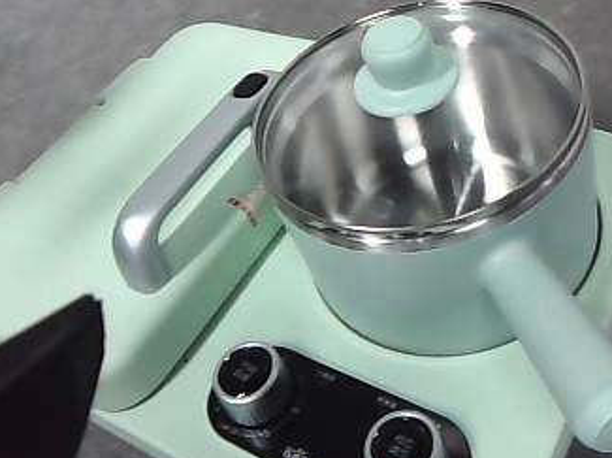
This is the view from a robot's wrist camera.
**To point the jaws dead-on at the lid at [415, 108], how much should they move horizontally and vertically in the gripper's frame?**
1.9 centimetres right and 5.6 centimetres down.

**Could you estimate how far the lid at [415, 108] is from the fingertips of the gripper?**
24.3 centimetres.

